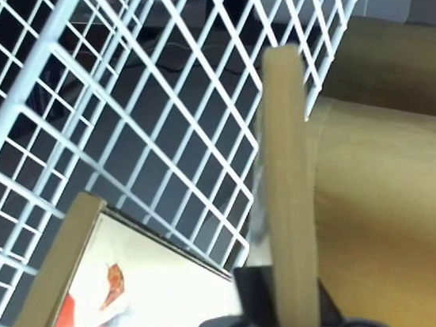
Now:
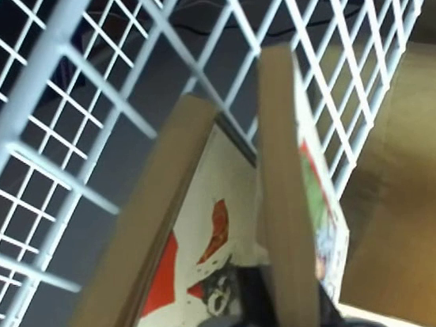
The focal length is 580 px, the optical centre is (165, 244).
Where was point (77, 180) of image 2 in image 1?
[3, 252]
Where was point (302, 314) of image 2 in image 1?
on the gripper
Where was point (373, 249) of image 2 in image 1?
hidden
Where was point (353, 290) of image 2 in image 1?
hidden
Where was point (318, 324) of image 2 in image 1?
on the gripper
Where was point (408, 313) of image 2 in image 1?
out of view
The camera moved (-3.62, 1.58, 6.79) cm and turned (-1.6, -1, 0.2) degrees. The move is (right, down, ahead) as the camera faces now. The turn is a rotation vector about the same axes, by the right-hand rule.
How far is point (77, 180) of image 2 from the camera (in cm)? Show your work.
In image 1: (3, 252)
Lens distortion: small
Corrected for the turn = (3, 252) rotated by (1.6, 1, -0.2) degrees = (14, 236)
Shift in x = 14 − 77 = -63 px
Pixels from centre = 14 − 165 = -151 px
Depth = (focal length × move right − pixels from centre × move ahead) / shift = (580 × (-3.62) − (-151) × 6.79) / (-63) = (-2099.6 − (-1025.29)) / (-63) = -1074.31 / (-63) = 17.1 cm
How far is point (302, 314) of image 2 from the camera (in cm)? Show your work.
In image 1: it moves with the camera, so can't triangulate
Depth ≈ 13.2 cm
